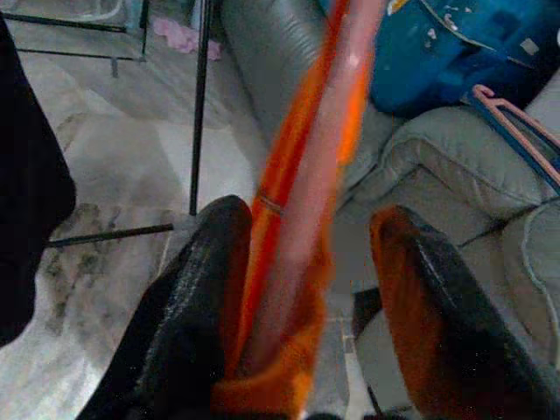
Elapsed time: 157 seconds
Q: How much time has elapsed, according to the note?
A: 157 seconds
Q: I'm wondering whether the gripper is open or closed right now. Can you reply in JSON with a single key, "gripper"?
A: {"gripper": "open"}
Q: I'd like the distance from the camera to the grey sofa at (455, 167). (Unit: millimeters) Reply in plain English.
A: 587 mm.
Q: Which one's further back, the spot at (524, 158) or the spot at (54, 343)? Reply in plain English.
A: It's the spot at (54, 343).
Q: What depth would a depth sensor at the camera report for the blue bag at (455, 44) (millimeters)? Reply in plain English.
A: The depth is 607 mm.
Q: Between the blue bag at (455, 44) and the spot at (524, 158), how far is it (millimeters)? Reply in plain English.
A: 233 mm or so.
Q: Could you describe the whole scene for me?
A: A gripper with two dark and orange fingers is in front of a long pinkish rod or tube, with bright orange material around it. Behind it are a grey cushioned sofa with a large blue item and a pink hanger-like object on it. A pale, marble-like floor with thin dark metal bars and a crumpled pink cloth is on the left.
